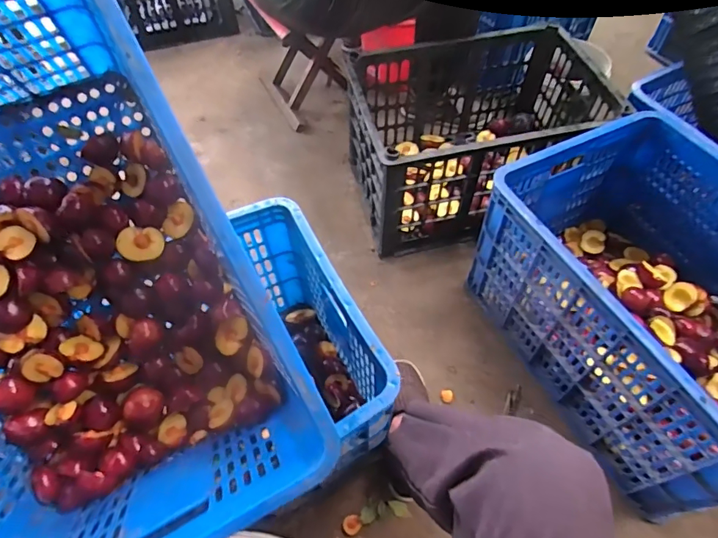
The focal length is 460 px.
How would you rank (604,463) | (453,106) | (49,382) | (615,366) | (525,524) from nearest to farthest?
(525,524)
(49,382)
(615,366)
(604,463)
(453,106)

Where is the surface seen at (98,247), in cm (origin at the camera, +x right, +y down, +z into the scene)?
(-34.5, -2.9, 60.7)

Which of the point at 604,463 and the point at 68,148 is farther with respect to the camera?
the point at 604,463

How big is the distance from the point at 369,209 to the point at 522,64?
49.3cm

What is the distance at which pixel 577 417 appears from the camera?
80.9 centimetres

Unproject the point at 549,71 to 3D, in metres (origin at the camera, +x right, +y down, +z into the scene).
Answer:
(0.443, -0.459, 1.064)

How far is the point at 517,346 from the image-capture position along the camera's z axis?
0.883 meters

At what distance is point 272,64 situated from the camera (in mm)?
1463

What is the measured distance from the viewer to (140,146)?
0.624 metres

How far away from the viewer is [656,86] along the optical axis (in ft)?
2.978

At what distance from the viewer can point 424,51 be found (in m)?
1.007

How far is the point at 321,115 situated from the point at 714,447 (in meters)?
1.112

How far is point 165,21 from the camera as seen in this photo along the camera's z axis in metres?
1.508

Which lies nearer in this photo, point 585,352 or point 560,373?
point 585,352

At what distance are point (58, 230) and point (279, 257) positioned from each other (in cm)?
33.8

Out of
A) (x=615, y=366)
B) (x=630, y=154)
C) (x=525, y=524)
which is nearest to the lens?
(x=525, y=524)

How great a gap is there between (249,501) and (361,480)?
366 mm

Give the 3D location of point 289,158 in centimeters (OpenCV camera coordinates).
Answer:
(-18.5, -29.7, 122.6)

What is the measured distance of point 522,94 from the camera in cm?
112.5

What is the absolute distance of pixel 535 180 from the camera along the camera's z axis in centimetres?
80.4

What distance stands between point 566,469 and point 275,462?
0.285m

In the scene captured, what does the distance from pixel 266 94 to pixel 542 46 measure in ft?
2.475

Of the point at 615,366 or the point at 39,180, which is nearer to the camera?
the point at 39,180
